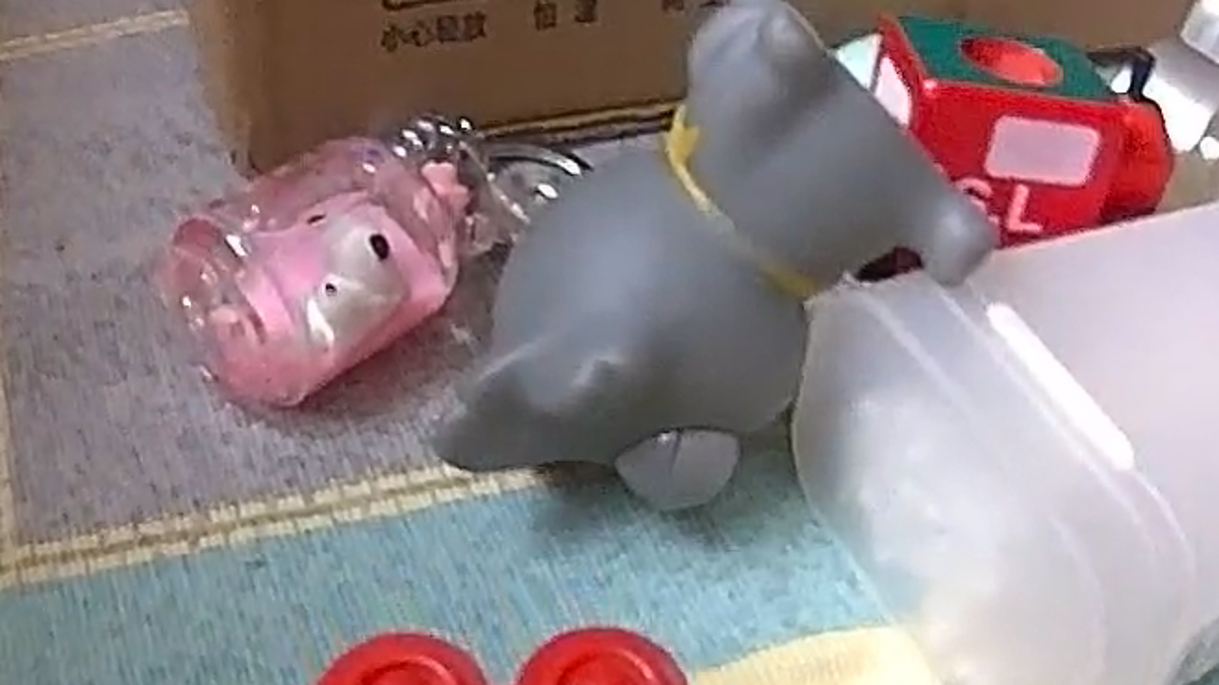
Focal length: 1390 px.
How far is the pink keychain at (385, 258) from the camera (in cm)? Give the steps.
True span ~ 3.3 cm
Opposite edges: (315, 148), (425, 319)
Apparent span = sqrt((425 - 315)**2 + (319 - 148)**2) = 203 px
Distance = focal length * true span / apparent span = 1390 * 3.3 / 203 = 22.6 cm
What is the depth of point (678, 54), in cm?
25.9
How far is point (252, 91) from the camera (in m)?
0.24
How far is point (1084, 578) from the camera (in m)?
0.15
